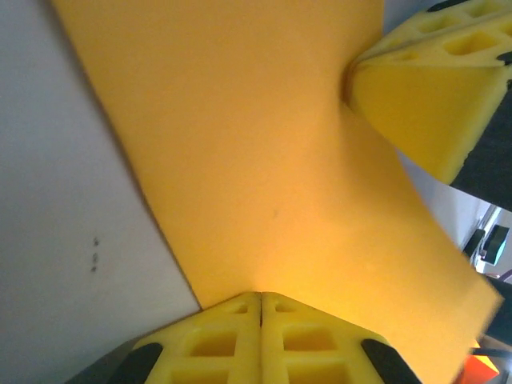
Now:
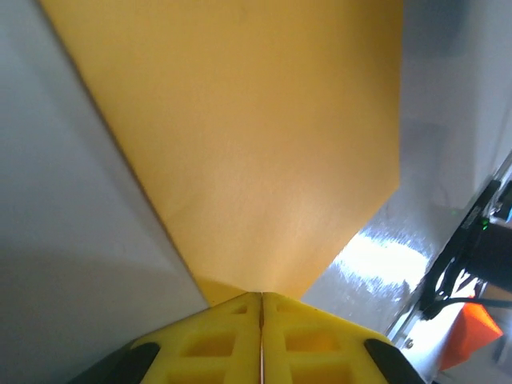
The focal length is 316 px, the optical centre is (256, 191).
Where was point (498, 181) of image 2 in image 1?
[482, 230]
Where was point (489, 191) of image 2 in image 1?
[474, 241]
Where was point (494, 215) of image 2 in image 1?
[482, 260]
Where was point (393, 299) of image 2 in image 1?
hidden
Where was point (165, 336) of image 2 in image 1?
on the gripper
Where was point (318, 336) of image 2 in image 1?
on the gripper
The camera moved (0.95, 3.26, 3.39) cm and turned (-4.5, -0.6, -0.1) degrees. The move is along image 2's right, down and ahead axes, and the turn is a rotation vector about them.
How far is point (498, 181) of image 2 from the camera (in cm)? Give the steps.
Match in image 1: (482, 230)
Lens distortion: small
With the camera's turn undone = (482, 230) rotated by (4.5, 0.6, 0.1) degrees = (485, 206)
Disparity in y = 206 - 181 = 25 px
Pixels from centre = 206 - 191 = 15 px
Depth = (focal length * move down - pixels from centre * move ahead) / disparity = (316 * 3.26 - 15 * 3.39) / 25 = (1030.16 - 50.85) / 25 = 979.31 / 25 = 39.2 cm
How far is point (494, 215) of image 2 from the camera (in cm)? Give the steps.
Match in image 1: (482, 260)
Lens distortion: small
With the camera's turn undone = (482, 260) rotated by (4.5, 0.6, 0.1) degrees = (484, 235)
Disparity in y = 235 - 215 = 20 px
Pixels from centre = 235 - 191 = 44 px
Depth = (focal length * move down - pixels from centre * move ahead) / disparity = (316 * 3.26 - 44 * 3.39) / 20 = (1030.16 - 149.16) / 20 = 881 / 20 = 44.0 cm
